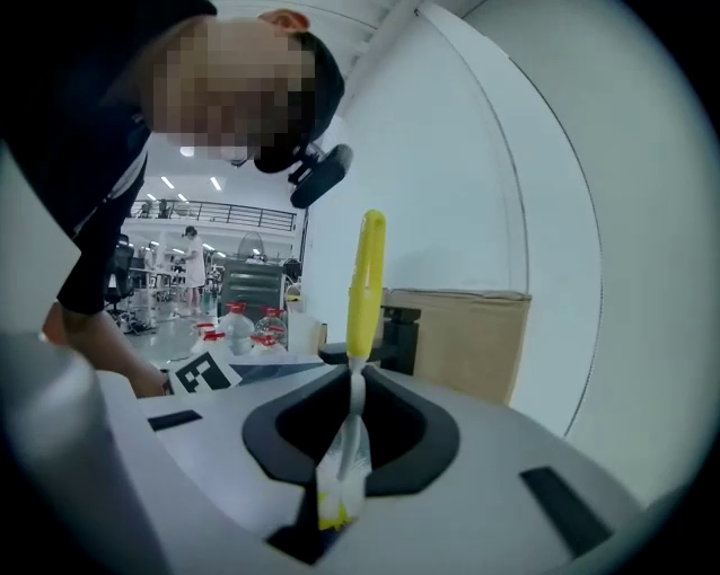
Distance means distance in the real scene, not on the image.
How far are the point at x=392, y=198 and the point at x=257, y=366 from each other? 62.4 cm
how much further is the point at x=367, y=173 than the point at x=365, y=307 from the cam 61.0 cm
Estimate how far from the lens the point at x=454, y=143 is. 29.4 cm
If I'm looking through this camera, how far away is the point at x=392, y=198? 51.6 cm
Say which is nearer to the lens: the point at x=257, y=366 or the point at x=315, y=343. the point at x=257, y=366
Camera distance of the point at x=305, y=286? 206.2 cm
